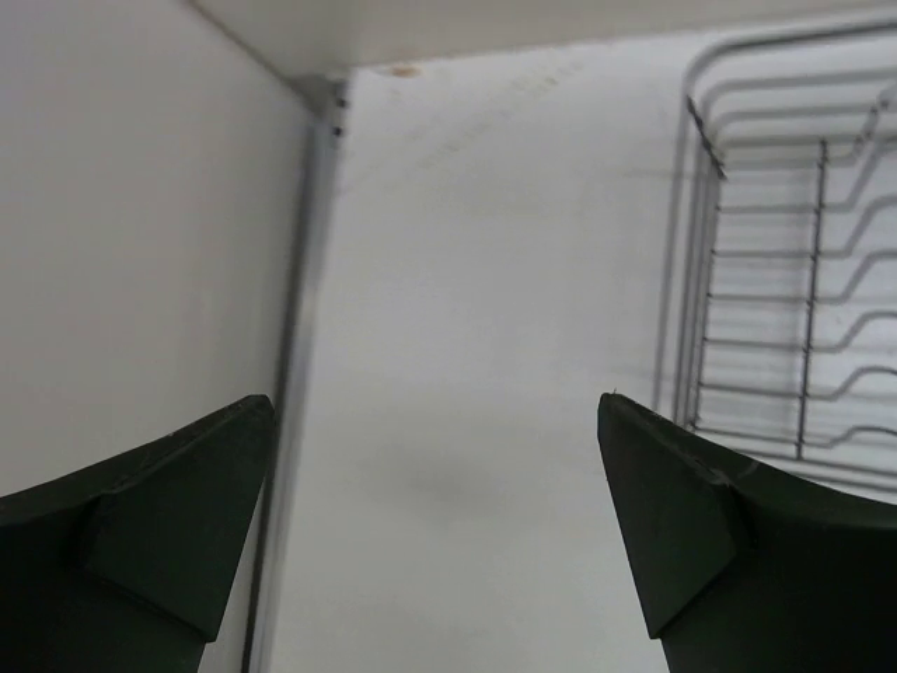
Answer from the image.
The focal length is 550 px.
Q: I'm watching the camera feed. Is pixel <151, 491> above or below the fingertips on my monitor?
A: below
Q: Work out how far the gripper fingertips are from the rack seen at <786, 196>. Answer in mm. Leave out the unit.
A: 352
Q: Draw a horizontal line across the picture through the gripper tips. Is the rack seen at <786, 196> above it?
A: yes
